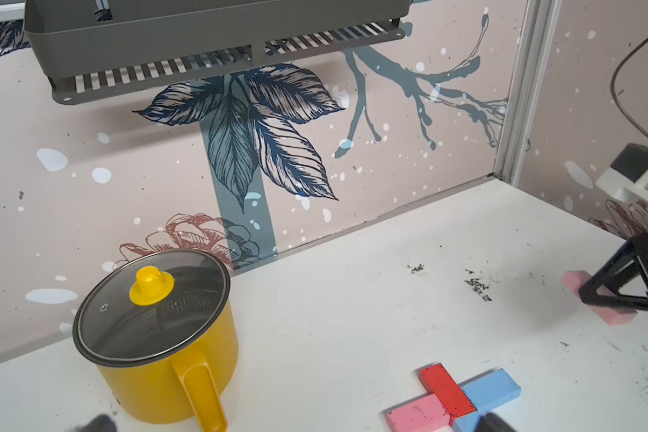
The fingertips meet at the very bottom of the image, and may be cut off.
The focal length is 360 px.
Along the gripper's pointing direction, the red block @ (436, 380) lies ahead of the fingertips by 9.3 in.
The side of the gripper that the blue block @ (494, 389) is on is the right.
The remaining forward travel before the fingers are even with the blue block @ (494, 389) is 8.7 in.
From the hand's current position, the pink block @ (422, 416) is to the right.
Measured sideways from the fingers, the position of the red block @ (436, 380) is 6.6 in right.
With respect to the gripper tips, the lateral displacement of the yellow pot @ (153, 326) is 5.6 in left.
